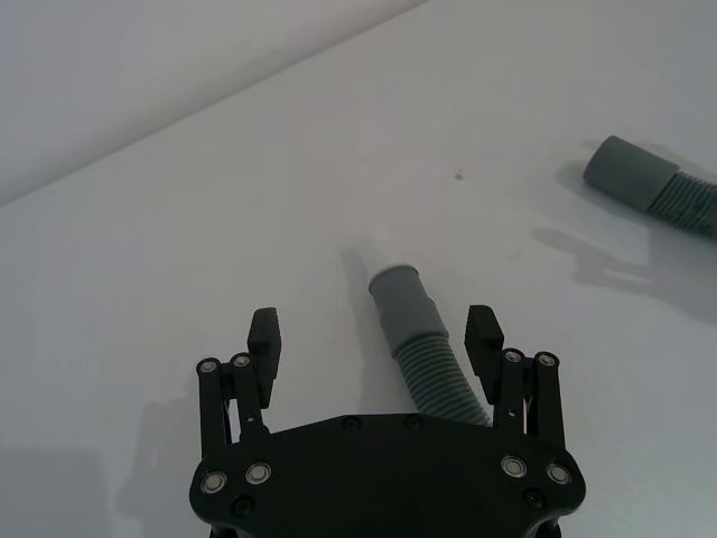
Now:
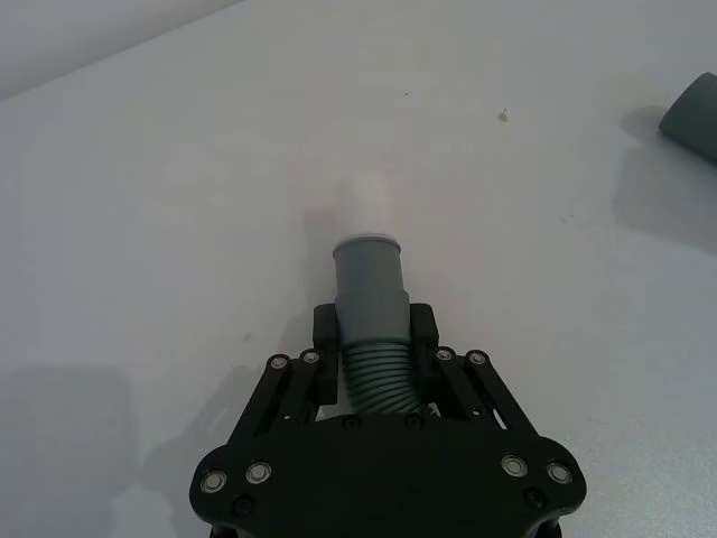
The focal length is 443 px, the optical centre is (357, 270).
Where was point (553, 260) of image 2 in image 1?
[504, 291]
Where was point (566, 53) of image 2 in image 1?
[508, 120]
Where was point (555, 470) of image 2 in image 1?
on the gripper
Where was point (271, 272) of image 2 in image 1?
hidden
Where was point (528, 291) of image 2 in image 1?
hidden
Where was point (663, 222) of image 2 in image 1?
[590, 255]
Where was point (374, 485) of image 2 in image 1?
on the gripper
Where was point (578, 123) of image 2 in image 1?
[520, 178]
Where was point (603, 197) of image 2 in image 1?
[542, 238]
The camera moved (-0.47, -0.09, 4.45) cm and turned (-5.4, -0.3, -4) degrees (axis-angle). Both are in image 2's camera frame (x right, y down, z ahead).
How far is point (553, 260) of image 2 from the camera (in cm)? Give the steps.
Same point in image 1: (504, 291)
Lens distortion: small
Without the rotation = (504, 291) rotated by (5.4, 0.3, 4) degrees = (506, 260)
Parallax in x = 506 - 553 = -47 px
Pixels from centre = 506 - 357 = 149 px
Depth = (focal length · move right - pixels from centre · move ahead) / parallax = (443 · (-0.47) - 149 · 4.45) / (-47) = (-208.21 - 663.05) / (-47) = -871.26 / (-47) = 18.5 cm
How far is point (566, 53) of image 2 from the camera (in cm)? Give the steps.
Same point in image 1: (508, 120)
Lens distortion: small
Without the rotation = (508, 120) rotated by (5.4, 0.3, 4) degrees = (528, 83)
Parallax in x = 528 - 566 = -38 px
Pixels from centre = 528 - 357 = 171 px
Depth = (focal length · move right - pixels from centre · move ahead) / parallax = (443 · (-0.47) - 171 · 4.45) / (-38) = (-208.21 - 760.95) / (-38) = -969.16 / (-38) = 25.5 cm
